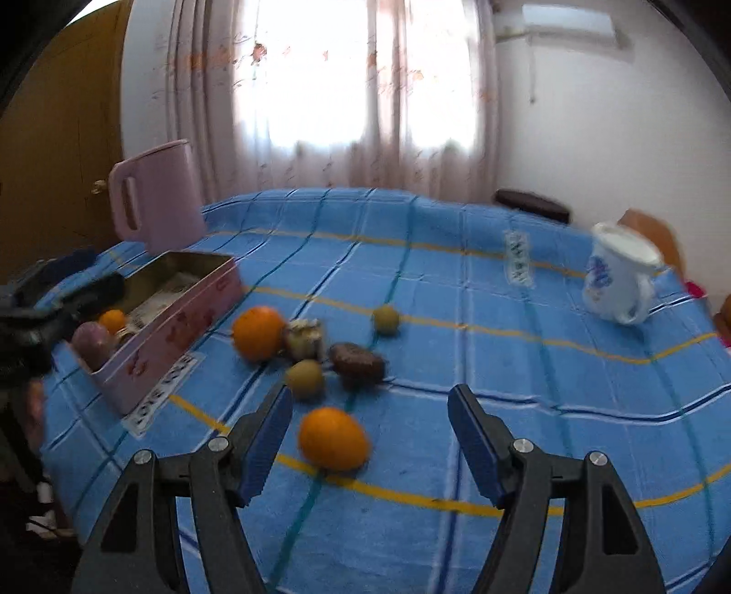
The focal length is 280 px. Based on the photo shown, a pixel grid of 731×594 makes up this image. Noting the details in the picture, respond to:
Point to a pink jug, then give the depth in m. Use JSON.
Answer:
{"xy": [156, 196], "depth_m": 0.373}

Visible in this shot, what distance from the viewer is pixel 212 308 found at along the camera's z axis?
0.818 ft

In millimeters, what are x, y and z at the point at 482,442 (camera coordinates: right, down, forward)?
(35, 39, 75)

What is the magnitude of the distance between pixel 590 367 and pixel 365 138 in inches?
56.35

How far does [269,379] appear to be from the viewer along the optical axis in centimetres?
19.8

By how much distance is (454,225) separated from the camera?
366mm

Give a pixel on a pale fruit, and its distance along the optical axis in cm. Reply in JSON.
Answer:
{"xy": [304, 338], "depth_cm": 19.7}

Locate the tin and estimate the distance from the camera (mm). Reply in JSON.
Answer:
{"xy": [174, 310], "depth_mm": 203}

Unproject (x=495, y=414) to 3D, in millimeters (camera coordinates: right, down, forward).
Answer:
(84, 66, 163)

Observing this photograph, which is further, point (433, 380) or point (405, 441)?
point (433, 380)

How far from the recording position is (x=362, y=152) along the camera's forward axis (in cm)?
128.9

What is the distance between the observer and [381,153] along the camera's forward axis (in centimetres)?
129.4

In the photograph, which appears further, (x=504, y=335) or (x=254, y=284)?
(x=254, y=284)

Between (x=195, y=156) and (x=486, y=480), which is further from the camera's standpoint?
(x=195, y=156)

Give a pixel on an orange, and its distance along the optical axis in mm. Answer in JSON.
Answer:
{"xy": [334, 439], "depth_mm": 134}

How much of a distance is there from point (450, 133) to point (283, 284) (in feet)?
6.389

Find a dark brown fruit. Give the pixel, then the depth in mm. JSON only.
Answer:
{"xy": [359, 361], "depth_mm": 180}

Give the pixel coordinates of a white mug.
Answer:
(622,283)

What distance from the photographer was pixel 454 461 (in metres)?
0.141

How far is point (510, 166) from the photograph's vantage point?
1.971 meters

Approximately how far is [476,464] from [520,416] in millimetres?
107

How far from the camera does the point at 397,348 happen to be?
22.5 cm

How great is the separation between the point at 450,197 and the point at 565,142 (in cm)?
115.2
